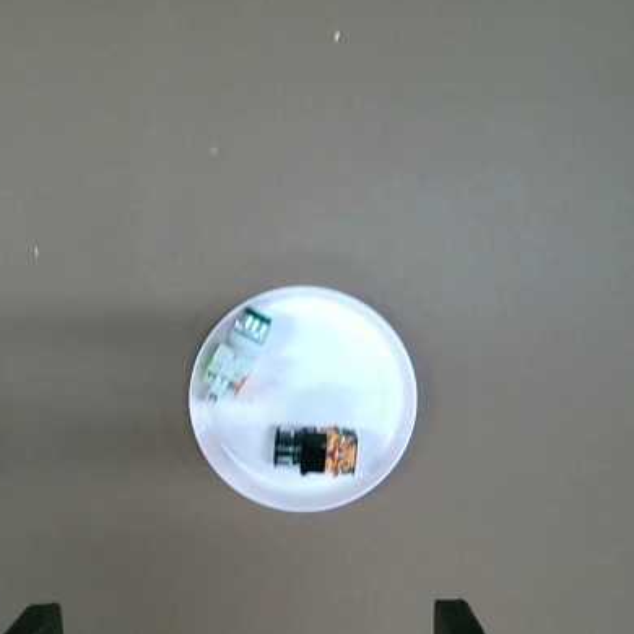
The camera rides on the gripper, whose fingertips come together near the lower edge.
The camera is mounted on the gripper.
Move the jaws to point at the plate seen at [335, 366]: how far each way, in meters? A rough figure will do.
0.05 meters to the right, then 0.03 meters up
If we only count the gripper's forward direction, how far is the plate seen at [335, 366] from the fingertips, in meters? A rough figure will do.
0.36 meters
